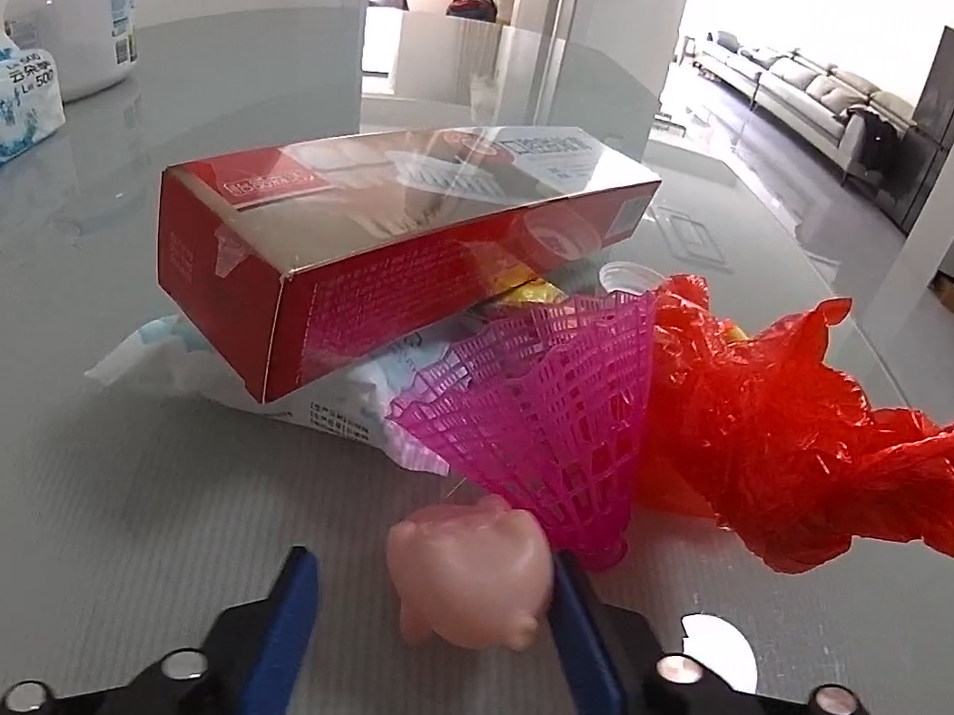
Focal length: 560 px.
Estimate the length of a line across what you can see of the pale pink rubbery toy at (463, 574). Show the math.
Real span ≈ 3.5 cm
Edges: (388, 574), (553, 574)
Span in the image = 553 − 388 = 165 px
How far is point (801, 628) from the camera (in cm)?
14.3
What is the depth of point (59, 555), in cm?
13.3
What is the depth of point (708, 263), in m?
0.284
